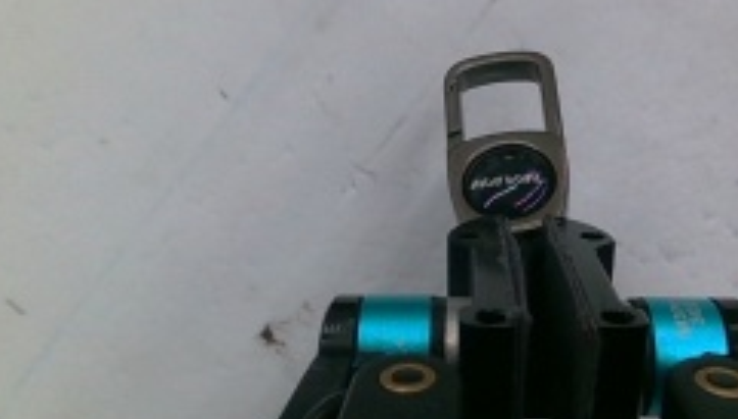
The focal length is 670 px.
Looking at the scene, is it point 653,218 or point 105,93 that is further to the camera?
point 105,93

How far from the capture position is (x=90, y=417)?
14.6cm

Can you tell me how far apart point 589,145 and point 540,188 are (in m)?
0.05

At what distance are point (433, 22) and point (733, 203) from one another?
0.08 meters

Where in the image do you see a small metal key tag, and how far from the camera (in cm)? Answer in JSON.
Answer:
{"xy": [506, 157], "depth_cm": 10.0}

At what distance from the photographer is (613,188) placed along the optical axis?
0.14 metres

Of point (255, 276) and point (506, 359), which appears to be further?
point (255, 276)

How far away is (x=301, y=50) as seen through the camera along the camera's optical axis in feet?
0.54

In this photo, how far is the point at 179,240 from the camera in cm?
15.4

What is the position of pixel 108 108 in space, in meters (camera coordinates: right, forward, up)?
(-0.060, 0.167, 0.023)

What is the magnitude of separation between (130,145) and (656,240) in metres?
0.12

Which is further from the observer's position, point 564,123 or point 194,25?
point 194,25

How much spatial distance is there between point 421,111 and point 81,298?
0.09 meters

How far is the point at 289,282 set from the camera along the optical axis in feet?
0.48

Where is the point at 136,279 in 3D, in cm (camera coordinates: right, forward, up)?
(-5.0, 15.3, -1.6)

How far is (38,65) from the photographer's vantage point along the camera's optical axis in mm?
173

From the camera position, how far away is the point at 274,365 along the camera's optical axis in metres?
0.14

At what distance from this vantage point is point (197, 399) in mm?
143
